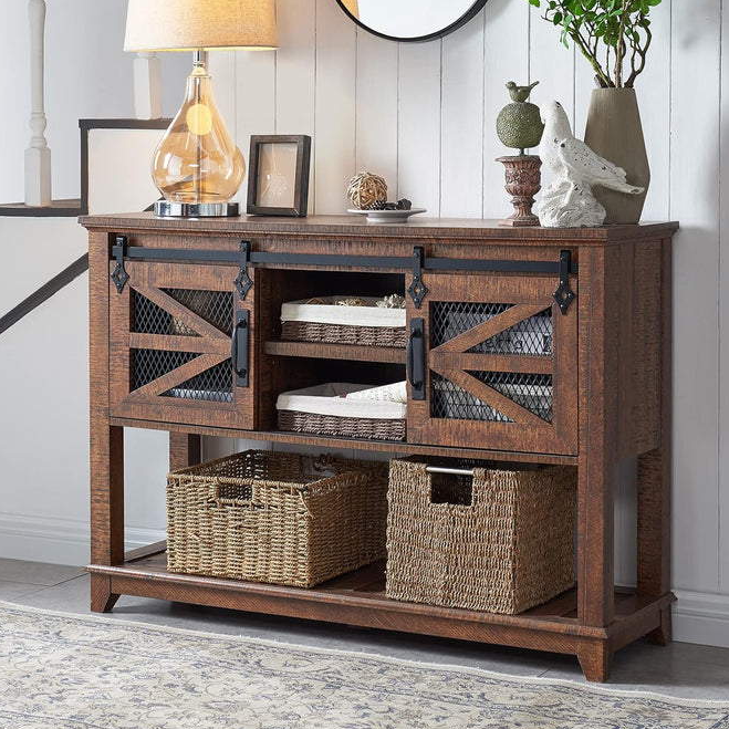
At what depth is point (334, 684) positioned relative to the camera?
4.76 m

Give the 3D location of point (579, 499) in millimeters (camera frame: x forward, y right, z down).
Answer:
(4806, 427, 269)

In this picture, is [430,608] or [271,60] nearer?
[430,608]

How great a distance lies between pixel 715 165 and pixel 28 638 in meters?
1.82

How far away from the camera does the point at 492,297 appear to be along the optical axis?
4.85m

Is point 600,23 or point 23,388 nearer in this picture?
point 600,23

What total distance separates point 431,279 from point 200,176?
36.4 inches

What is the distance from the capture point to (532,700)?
4580mm

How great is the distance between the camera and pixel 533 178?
5031mm

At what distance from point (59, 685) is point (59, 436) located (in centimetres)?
198

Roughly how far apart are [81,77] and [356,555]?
9.28ft

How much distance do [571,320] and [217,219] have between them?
1.05 meters

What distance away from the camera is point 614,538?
209 inches

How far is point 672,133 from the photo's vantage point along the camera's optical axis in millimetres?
5272

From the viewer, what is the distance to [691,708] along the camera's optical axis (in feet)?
14.9

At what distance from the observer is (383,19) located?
573 centimetres

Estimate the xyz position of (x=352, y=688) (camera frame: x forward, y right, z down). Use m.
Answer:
(4.71, -0.02, 0.63)

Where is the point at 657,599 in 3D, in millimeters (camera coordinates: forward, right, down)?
(5284, 642, 513)

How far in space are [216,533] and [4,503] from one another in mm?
1484

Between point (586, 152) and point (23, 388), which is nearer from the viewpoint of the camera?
point (586, 152)

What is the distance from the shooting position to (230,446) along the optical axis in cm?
625
